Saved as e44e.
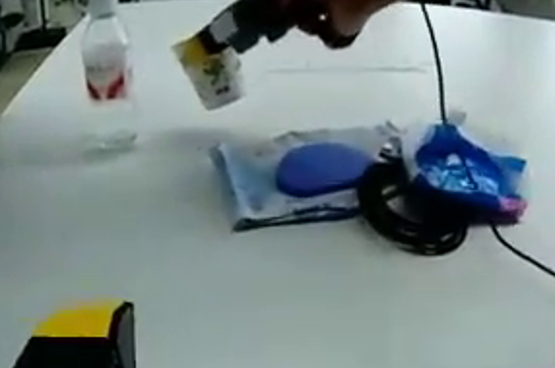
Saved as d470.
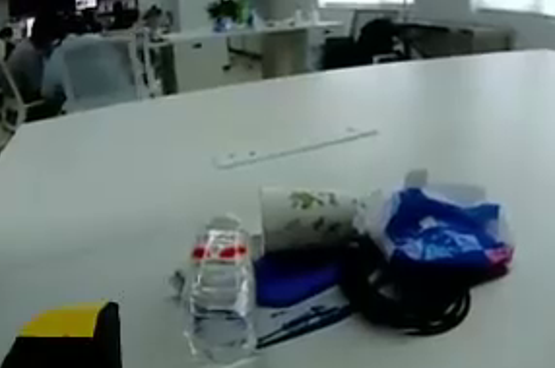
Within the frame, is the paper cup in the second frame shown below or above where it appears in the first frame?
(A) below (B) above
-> (A) below
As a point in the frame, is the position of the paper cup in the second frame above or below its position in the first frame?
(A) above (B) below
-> (B) below
